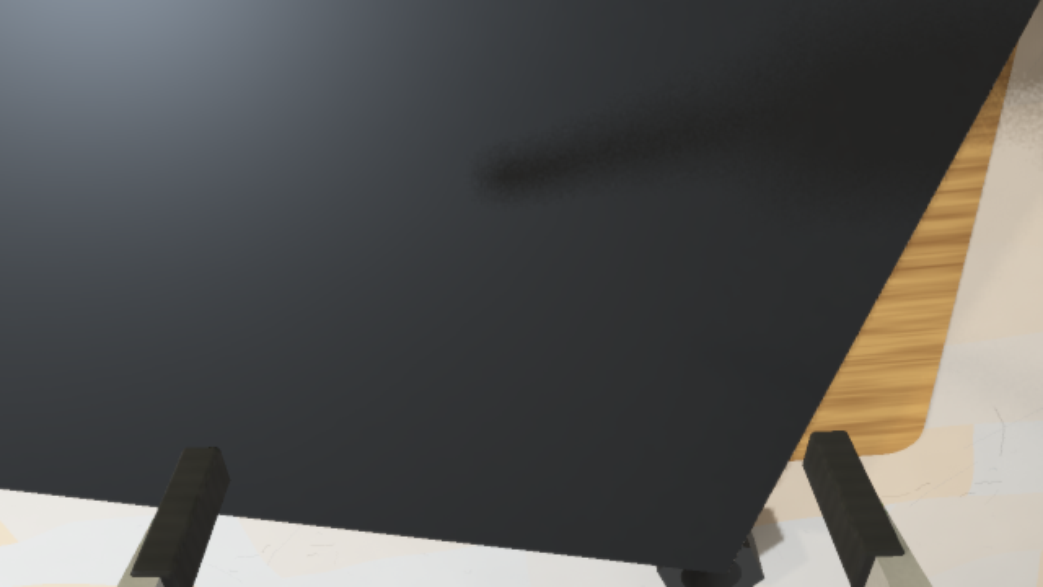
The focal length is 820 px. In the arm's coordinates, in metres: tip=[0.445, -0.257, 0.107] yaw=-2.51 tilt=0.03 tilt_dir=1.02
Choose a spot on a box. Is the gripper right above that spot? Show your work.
Box: pixel (462, 250)
Where the gripper would land: (521, 212)
Error right in the picture ≈ -0.015 m
Error up in the picture ≈ -0.011 m
Picture right, in the arm's axes = (cos(yaw), sin(yaw)) = (cos(-2.51), sin(-2.51)) = (-0.807, -0.590)
Picture up, in the arm's axes = (-sin(yaw), cos(yaw)) = (0.590, -0.807)
Move = error right · picture right + error up · picture up = -0.015 · (-0.807, -0.590) + (-0.011) · (0.590, -0.807) = (0.006, 0.018) m
Goal = tip + move = (0.445, -0.257) + (0.006, 0.018) = (0.451, -0.239) m
Length of the move = √(0.006² + 0.018²) = 0.019 m
Lined up (within 0.02 m)? 0.019 < 0.02, so yes
